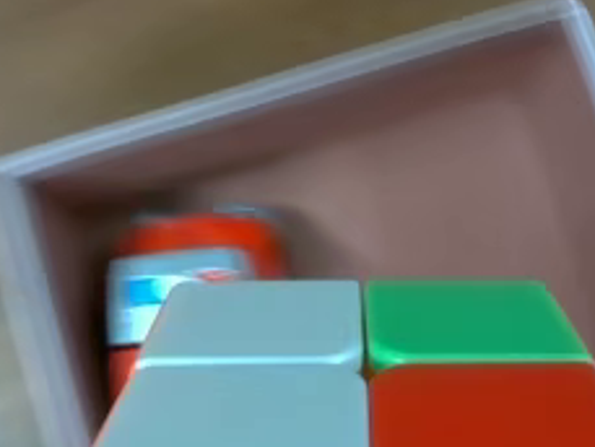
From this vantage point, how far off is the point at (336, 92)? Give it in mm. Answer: Around 300 millimeters.
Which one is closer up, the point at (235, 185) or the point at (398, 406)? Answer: The point at (398, 406).
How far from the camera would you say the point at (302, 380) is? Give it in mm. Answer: Around 86 millimeters.
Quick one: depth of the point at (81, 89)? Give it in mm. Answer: Around 360 millimeters.
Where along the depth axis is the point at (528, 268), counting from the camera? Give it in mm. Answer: Around 339 millimeters.
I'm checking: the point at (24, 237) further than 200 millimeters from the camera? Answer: Yes.
